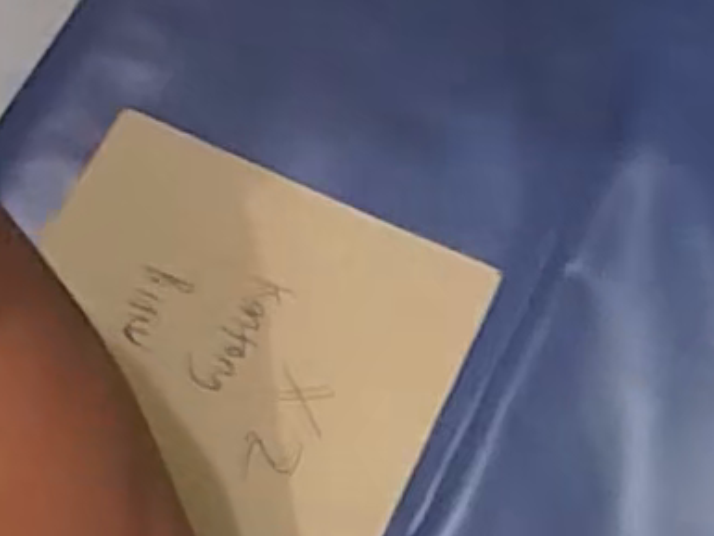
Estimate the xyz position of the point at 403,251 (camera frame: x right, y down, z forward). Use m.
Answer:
(0.021, -0.008, 0.480)

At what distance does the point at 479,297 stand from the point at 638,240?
77 mm

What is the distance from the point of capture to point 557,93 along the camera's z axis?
1.656 ft

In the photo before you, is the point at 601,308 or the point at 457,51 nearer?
the point at 601,308

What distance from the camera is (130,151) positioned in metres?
0.493

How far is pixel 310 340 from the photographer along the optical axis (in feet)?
1.534

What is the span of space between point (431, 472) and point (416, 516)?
0.019m

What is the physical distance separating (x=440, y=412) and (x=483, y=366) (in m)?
0.027

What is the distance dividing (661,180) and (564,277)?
6.6 cm

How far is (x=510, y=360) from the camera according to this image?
45.9cm

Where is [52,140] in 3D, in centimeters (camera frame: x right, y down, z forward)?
(-14.1, -5.9, 49.5)

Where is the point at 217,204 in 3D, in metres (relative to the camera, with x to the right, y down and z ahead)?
(-0.064, -0.029, 0.487)

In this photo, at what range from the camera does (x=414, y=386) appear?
1.505ft

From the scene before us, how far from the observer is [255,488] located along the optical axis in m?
0.448

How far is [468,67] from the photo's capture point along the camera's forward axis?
1.685ft

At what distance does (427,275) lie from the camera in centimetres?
47.4

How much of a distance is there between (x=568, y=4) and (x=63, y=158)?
0.834ft

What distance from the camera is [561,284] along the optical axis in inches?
18.42

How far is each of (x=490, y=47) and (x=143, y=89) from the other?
0.552ft

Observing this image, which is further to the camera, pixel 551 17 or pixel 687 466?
pixel 551 17
